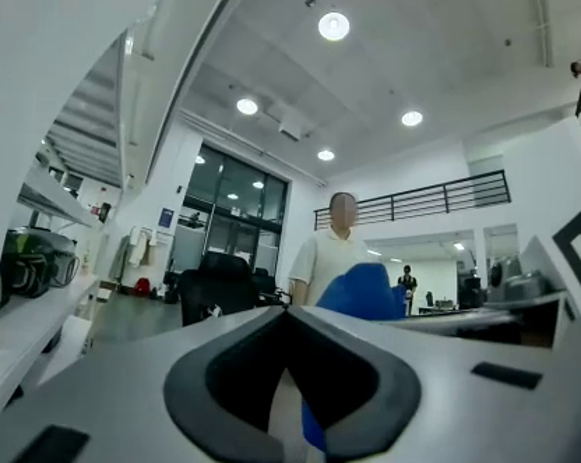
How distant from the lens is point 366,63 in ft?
12.865

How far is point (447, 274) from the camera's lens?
6631mm

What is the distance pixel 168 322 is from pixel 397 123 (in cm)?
737.5

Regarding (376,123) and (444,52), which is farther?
(376,123)

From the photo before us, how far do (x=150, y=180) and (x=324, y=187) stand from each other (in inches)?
242.05

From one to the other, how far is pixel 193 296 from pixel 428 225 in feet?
18.617

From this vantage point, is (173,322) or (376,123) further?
(376,123)

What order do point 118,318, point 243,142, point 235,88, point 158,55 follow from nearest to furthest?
1. point 158,55
2. point 118,318
3. point 235,88
4. point 243,142

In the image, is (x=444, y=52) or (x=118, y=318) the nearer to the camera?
(x=118, y=318)

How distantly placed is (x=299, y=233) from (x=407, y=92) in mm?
5481

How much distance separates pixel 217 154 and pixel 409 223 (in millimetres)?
6044

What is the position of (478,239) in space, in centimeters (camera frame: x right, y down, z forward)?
(432.3, 28.9, 399.7)

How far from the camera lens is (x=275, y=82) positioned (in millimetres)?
4807

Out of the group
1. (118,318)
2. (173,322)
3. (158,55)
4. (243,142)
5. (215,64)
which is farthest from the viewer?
(243,142)

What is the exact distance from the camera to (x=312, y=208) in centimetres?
796.7

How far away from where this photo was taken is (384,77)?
13.618 feet

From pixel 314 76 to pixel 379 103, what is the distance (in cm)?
194.2

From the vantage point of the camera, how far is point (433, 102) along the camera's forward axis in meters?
4.429

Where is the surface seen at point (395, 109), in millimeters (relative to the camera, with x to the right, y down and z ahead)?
(2998, -3345, 4968)

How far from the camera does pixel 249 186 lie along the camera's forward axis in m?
6.738

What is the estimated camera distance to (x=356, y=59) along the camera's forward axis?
3.872 metres

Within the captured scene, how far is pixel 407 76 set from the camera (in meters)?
3.964

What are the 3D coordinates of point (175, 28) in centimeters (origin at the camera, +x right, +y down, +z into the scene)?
(-73.0, -127.1, 86.3)
